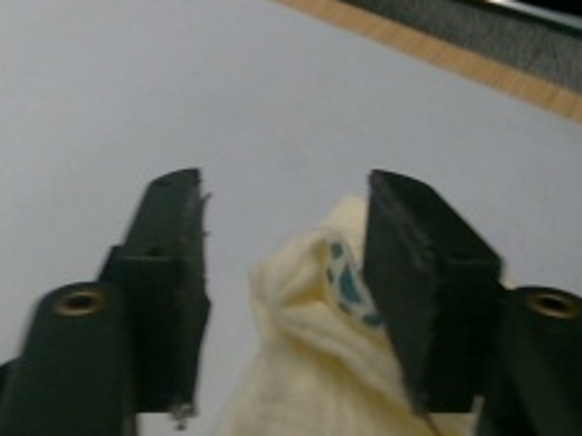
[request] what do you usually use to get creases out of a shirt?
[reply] an iron
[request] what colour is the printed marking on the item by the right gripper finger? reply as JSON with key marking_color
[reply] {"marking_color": "blue"}
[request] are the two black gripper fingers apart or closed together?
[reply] apart
[request] Give the depth of the cloth at 321,434 relative to the camera. Give it in centimeters. No need to be exact. Tell me briefly.
[reply] The cloth at 321,434 sits about 14 cm away.
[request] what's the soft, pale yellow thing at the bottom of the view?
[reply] a piece of cloth
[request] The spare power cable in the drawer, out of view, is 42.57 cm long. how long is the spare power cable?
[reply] 42.57 cm
